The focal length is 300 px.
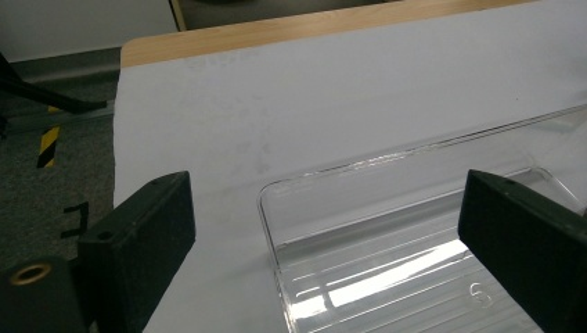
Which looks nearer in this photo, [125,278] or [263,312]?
[125,278]

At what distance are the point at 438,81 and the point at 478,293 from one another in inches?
9.05

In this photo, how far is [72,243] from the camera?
33.22 inches

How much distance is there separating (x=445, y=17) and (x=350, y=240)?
37.6 cm

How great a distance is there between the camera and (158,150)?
26.9 cm

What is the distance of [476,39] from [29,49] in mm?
1442

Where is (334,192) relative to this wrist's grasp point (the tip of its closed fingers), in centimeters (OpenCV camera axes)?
(2.3, 1.3, 13.2)

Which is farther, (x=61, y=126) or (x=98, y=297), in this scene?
(x=61, y=126)

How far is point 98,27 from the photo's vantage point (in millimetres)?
1156

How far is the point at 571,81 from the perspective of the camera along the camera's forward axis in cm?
34.0

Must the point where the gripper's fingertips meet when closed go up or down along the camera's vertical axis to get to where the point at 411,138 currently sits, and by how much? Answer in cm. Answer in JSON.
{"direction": "up", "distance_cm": 3.4}

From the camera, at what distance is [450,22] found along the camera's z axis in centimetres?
41.4

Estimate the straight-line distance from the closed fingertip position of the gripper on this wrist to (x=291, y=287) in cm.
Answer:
11.4

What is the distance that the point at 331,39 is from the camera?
381mm

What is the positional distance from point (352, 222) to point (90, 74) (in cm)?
142.6

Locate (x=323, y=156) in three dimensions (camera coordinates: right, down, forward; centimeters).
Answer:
(2.6, -0.9, 26.9)

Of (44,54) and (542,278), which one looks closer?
(542,278)

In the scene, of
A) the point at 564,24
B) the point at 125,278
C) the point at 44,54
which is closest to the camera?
the point at 125,278

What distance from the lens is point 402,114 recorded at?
30.2cm

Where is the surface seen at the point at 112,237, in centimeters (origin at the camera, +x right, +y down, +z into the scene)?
(-3.7, 1.4, 6.1)

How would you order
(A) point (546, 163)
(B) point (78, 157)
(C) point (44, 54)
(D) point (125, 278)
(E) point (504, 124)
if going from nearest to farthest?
(D) point (125, 278) → (A) point (546, 163) → (E) point (504, 124) → (B) point (78, 157) → (C) point (44, 54)

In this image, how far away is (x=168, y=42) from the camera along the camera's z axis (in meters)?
0.402

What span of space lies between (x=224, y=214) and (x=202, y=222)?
1.7 centimetres

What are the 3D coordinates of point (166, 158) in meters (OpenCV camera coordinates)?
(-0.112, -0.007, 0.263)

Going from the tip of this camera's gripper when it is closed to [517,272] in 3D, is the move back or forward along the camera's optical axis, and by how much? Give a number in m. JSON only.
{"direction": "back", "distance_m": 0.039}

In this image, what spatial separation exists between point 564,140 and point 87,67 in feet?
4.935

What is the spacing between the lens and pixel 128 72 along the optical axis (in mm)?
331
